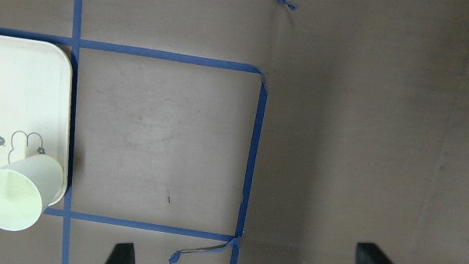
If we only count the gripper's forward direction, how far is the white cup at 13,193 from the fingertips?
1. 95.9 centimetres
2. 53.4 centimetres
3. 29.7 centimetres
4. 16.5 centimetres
3. 29.7 centimetres
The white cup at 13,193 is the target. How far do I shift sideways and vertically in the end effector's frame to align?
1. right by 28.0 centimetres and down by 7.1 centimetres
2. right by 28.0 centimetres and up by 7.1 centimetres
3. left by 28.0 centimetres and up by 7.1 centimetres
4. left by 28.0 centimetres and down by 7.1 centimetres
4. left by 28.0 centimetres and down by 7.1 centimetres
